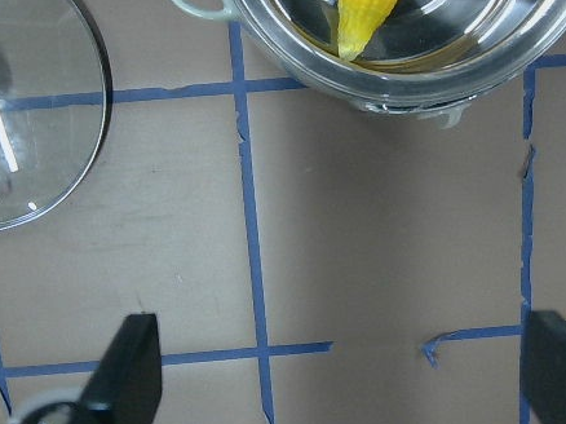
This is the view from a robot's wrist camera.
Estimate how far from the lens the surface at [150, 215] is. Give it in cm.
51 centimeters
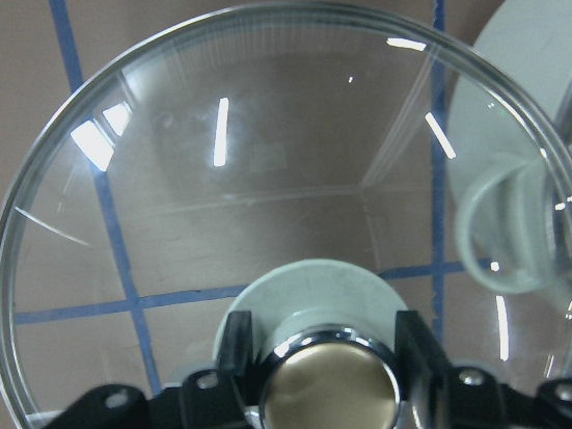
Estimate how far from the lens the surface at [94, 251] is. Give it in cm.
36 centimeters
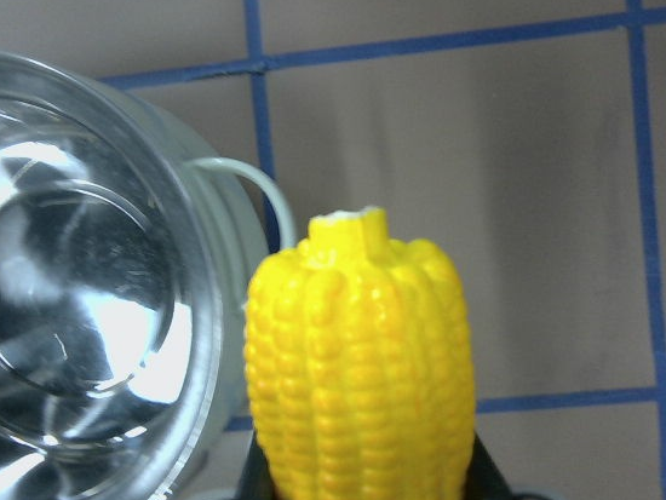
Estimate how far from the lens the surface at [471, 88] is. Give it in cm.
36 centimeters
